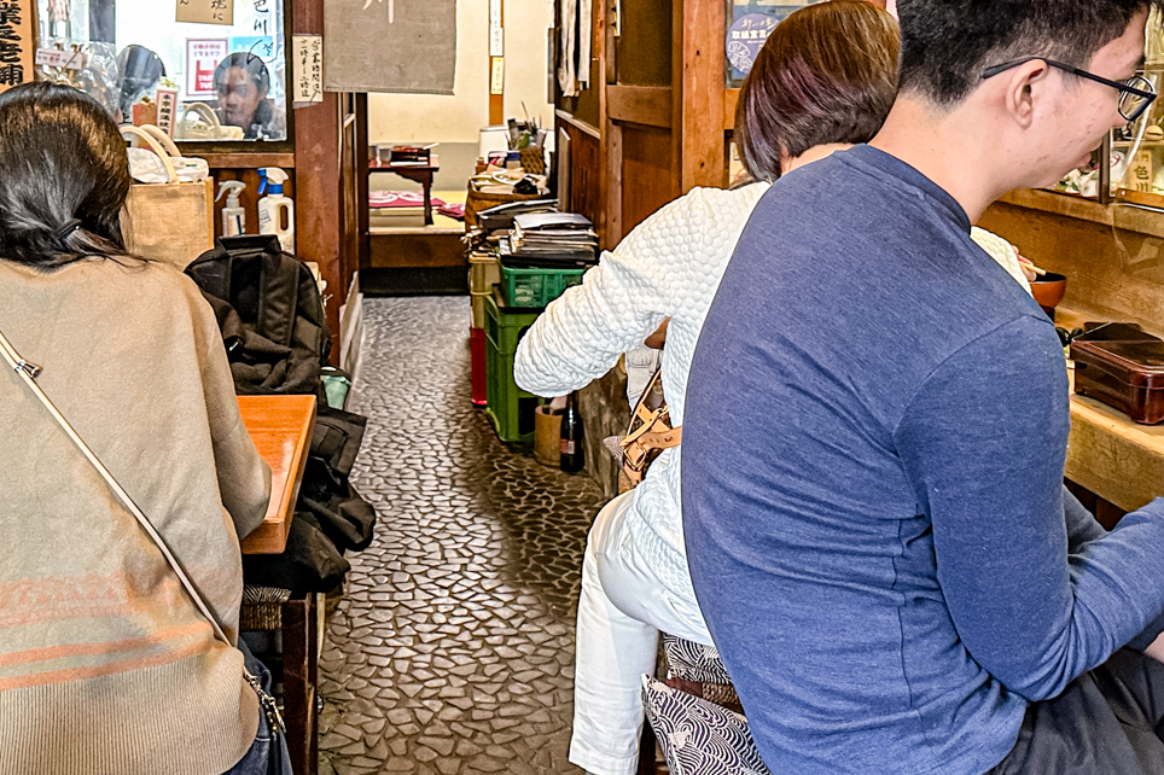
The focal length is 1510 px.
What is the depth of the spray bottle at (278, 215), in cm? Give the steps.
Edge pixels: (280, 168), (283, 249)
Actual size ≈ 32.6 cm
Apparent size = sqrt((283 - 280)^2 + (249 - 168)^2) = 81 px
Depth = focal length * actual size / apparent size = 1510 * 32.6 / 81 = 607.7 cm
